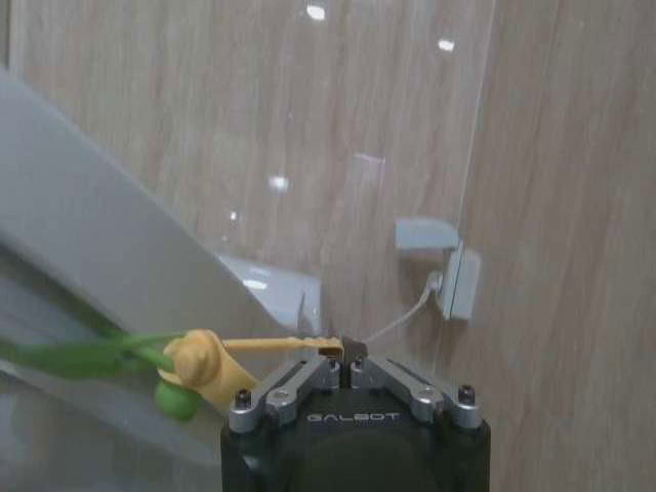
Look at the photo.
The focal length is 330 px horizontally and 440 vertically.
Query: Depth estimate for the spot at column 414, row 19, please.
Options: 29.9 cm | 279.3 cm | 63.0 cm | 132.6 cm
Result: 63.0 cm
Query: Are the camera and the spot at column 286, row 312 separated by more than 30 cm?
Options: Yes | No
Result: Yes
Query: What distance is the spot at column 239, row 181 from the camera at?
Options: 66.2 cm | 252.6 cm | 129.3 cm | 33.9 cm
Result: 66.2 cm
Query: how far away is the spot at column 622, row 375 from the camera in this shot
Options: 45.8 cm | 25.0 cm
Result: 25.0 cm
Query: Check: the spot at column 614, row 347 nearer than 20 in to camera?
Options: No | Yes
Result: Yes
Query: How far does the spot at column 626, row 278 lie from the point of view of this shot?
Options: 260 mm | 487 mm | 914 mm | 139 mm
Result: 260 mm
